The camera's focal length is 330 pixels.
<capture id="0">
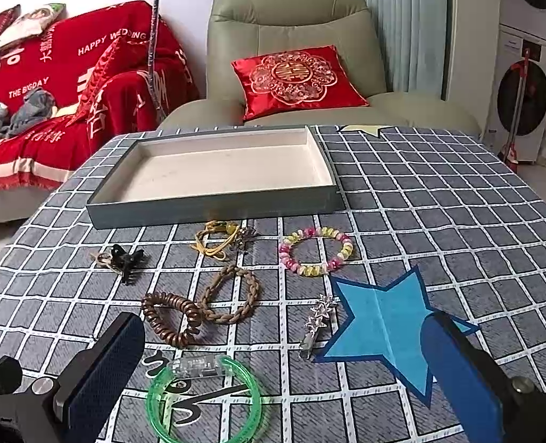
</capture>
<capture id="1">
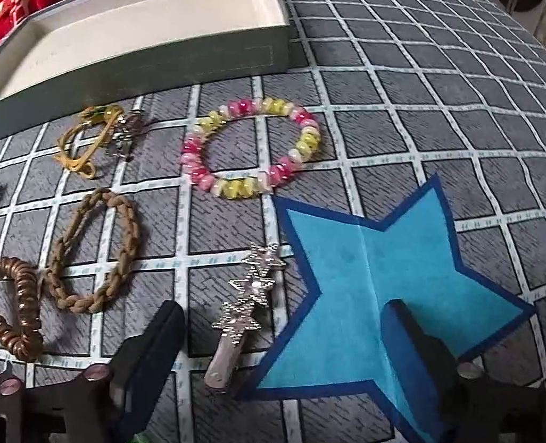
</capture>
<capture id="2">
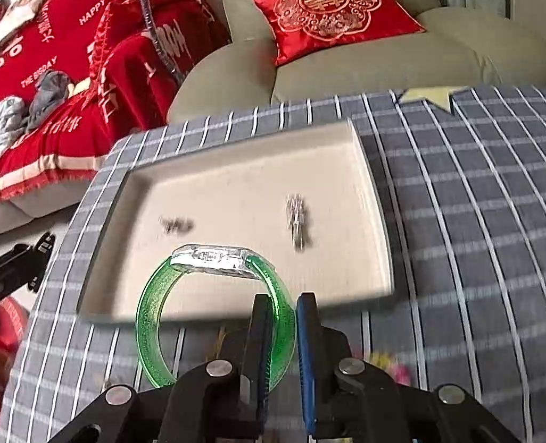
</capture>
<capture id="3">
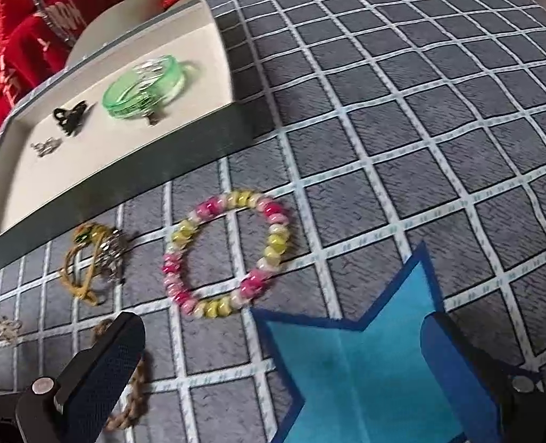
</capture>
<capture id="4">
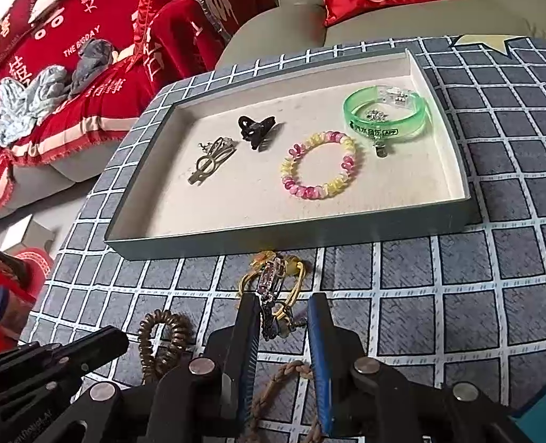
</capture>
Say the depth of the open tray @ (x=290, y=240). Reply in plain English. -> 22.2 cm.
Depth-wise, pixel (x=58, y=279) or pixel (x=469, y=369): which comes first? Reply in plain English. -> I'd say pixel (x=469, y=369).
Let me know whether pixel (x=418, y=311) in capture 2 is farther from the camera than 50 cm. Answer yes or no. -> No
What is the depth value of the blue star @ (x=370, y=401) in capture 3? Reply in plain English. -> The depth is 11.6 cm.
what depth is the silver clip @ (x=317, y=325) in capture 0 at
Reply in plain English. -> That's 23.5 cm.
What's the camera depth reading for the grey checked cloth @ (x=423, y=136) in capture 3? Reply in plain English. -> Close to 16.9 cm.
